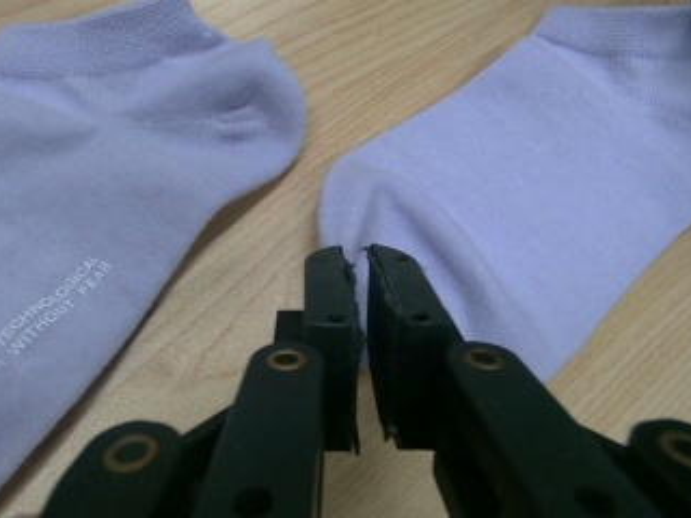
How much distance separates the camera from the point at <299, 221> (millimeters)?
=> 134 mm
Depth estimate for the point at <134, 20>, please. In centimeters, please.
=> 13.3 cm
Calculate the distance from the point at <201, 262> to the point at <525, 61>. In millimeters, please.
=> 132 mm
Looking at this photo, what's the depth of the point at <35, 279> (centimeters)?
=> 10.9 cm
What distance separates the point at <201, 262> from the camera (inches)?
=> 4.8 in
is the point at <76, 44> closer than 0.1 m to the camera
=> No
